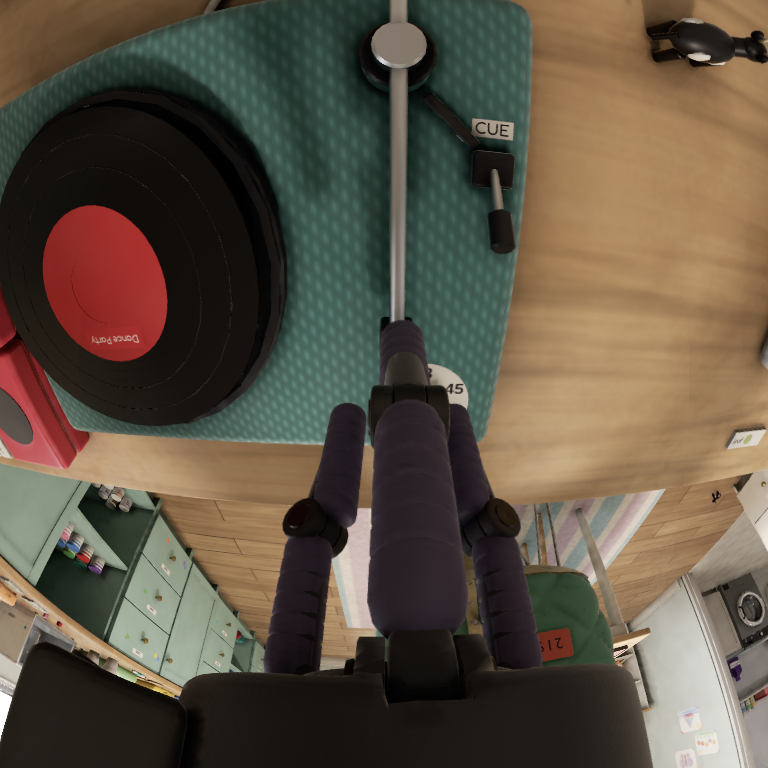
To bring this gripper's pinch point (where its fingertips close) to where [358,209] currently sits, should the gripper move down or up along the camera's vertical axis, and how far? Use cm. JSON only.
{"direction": "up", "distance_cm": 8.5}

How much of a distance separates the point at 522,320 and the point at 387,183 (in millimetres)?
146

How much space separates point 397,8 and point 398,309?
114mm

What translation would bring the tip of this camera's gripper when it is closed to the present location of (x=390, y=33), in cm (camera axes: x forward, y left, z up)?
(-4.2, 0.4, 12.2)

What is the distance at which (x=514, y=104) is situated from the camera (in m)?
0.13

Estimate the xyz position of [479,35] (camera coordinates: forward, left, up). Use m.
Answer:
(0.109, -0.039, 0.141)

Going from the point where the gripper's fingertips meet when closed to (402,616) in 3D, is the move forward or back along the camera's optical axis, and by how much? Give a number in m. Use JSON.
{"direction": "back", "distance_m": 0.089}

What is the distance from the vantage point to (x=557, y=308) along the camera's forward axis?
247mm

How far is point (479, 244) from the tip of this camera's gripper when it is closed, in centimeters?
8.8

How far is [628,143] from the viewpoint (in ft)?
0.58

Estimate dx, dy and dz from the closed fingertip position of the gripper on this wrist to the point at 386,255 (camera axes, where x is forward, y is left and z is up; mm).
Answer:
(38, 5, 68)

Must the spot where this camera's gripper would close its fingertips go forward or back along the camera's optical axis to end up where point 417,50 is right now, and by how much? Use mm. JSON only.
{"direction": "back", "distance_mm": 38}

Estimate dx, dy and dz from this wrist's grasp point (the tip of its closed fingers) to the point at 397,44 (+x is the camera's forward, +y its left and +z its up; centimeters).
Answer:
(-3.9, 0.2, 11.9)

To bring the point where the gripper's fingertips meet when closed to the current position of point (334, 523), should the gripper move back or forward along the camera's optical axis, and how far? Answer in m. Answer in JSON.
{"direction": "back", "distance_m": 0.024}

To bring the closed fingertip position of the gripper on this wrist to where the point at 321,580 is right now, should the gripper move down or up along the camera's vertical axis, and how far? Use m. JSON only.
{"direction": "down", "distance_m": 0.042}

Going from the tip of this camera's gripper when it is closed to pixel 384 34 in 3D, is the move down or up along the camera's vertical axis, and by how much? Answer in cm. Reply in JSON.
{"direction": "up", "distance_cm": 12.2}

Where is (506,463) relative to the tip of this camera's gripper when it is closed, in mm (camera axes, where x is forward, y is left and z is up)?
(203, -105, -62)

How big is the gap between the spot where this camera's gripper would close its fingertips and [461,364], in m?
0.08

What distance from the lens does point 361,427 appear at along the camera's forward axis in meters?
0.14

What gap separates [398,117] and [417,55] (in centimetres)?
2.3
